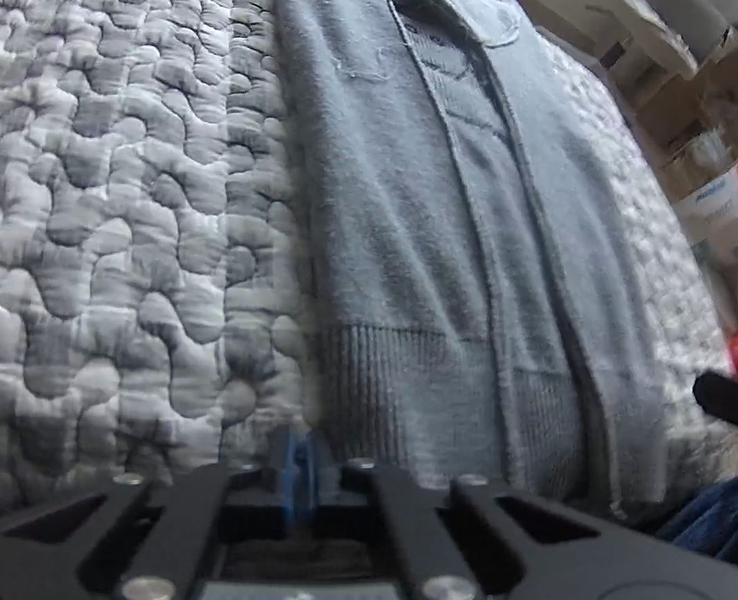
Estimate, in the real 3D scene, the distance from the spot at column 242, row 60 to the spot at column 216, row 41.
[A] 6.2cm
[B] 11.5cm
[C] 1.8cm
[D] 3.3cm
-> [C] 1.8cm
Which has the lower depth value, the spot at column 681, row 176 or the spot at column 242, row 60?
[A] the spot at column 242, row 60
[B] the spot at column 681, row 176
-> [A] the spot at column 242, row 60
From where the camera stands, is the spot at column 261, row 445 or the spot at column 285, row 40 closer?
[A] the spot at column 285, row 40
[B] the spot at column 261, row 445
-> [B] the spot at column 261, row 445
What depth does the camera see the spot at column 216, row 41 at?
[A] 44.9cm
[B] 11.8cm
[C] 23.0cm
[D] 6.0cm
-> [C] 23.0cm
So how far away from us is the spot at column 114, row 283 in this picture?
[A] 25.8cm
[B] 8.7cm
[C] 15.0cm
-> [C] 15.0cm
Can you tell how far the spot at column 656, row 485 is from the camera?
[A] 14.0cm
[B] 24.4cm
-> [B] 24.4cm
